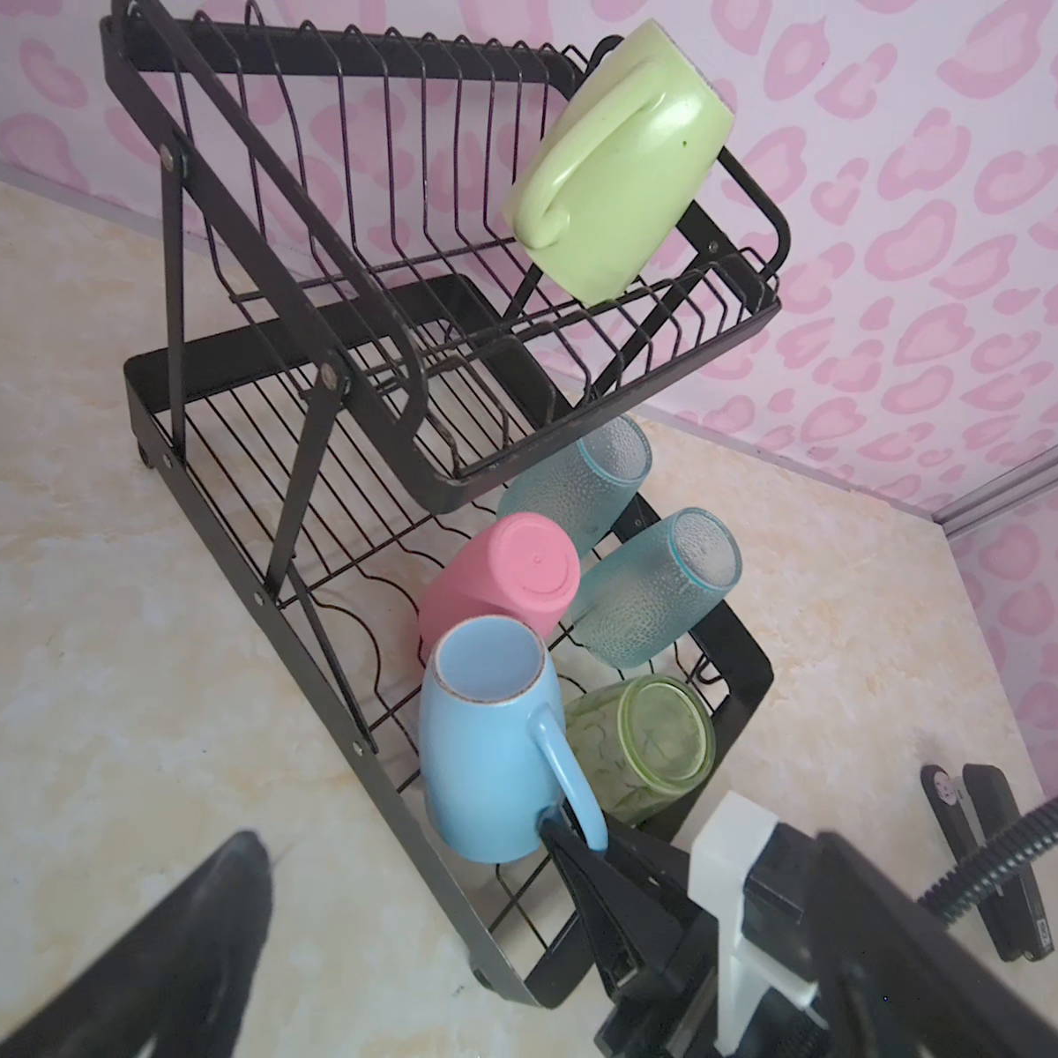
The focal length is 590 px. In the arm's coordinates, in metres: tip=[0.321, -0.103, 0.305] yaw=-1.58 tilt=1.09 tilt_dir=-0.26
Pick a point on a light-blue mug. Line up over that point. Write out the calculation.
Light-blue mug: at (502, 769)
Where the gripper would land: (286, 920)
Gap right in the picture ≈ 0.071 m
Gap up in the picture ≈ 0.055 m
Picture right, in the arm's axes = (cos(yaw), sin(yaw)) = (cos(-1.58), sin(-1.58)) = (-0.009, -1.000)
Picture up, in the arm's axes = (-sin(yaw), cos(yaw)) = (1.000, -0.009)
Move = gap right * picture right + gap up * picture up = 0.071 * (-0.009, -1.000) + 0.055 * (1.000, -0.009) = (0.054, -0.071) m
New position = tip + move = (0.321, -0.103) + (0.054, -0.071) = (0.375, -0.174) m
Distance to move = sqrt(0.054^2 + (-0.071)^2) = 0.089 m
Already lined up (within 0.02 m)? 0.089 >= 0.02, so no
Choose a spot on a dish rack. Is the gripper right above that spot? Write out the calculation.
Dish rack: at (379, 295)
Where the gripper would land: (286, 920)
Gap right in the picture ≈ -0.036 m (measured parallel to the ground, though from here the point appears right of the landing spot)
Gap up in the picture ≈ 0.133 m
Picture right, in the arm's axes = (cos(yaw), sin(yaw)) = (cos(-1.58), sin(-1.58)) = (-0.009, -1.000)
Picture up, in the arm's axes = (-sin(yaw), cos(yaw)) = (1.000, -0.009)
Move = gap right * picture right + gap up * picture up = -0.036 * (-0.009, -1.000) + 0.133 * (1.000, -0.009) = (0.133, 0.035) m
New position = tip + move = (0.321, -0.103) + (0.133, 0.035) = (0.454, -0.068) m
Distance to move = sqrt(0.133^2 + 0.035^2) = 0.138 m
Lined up (within 0.02 m)? 0.138 >= 0.02, so no
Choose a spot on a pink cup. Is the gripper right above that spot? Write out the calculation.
Pink cup: at (514, 575)
Where the gripper would land: (286, 920)
Gap right in the picture ≈ 0.073 m
Gap up in the picture ≈ 0.148 m
Picture right, in the arm's axes = (cos(yaw), sin(yaw)) = (cos(-1.58), sin(-1.58)) = (-0.009, -1.000)
Picture up, in the arm's axes = (-sin(yaw), cos(yaw)) = (1.000, -0.009)
Move = gap right * picture right + gap up * picture up = 0.073 * (-0.009, -1.000) + 0.148 * (1.000, -0.009) = (0.147, -0.074) m
New position = tip + move = (0.321, -0.103) + (0.147, -0.074) = (0.468, -0.177) m
Distance to move = sqrt(0.147^2 + (-0.074)^2) = 0.165 m
Lined up (within 0.02 m)? 0.165 >= 0.02, so no
